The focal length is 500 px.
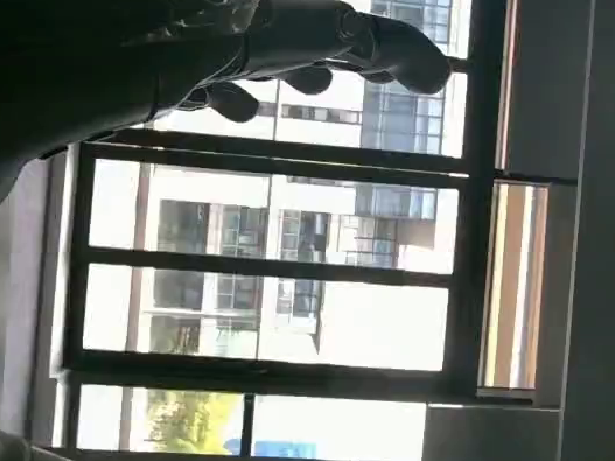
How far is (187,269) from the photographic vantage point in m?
2.769

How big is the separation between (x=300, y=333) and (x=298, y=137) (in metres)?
1.074

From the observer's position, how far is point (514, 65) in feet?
8.481

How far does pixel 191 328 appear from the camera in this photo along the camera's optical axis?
109.10 inches

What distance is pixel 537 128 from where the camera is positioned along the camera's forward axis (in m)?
2.561

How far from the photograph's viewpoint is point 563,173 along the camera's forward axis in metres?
2.541

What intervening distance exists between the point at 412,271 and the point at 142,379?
5.092 ft

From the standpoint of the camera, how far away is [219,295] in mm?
2767

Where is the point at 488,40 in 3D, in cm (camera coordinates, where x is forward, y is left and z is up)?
(266.9, -98.5, 103.6)

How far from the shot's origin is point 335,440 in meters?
2.642

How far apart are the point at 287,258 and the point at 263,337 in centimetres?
45.3

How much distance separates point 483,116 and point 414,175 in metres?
0.487

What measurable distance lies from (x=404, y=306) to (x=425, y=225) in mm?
450

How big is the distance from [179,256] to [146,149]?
607mm

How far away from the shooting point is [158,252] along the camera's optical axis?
277.1 cm

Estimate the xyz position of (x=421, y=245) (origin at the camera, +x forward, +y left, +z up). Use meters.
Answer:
(2.701, -0.618, -0.081)

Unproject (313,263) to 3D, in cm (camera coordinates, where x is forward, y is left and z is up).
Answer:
(274.0, -3.3, -17.7)

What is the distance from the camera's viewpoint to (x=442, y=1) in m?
2.687
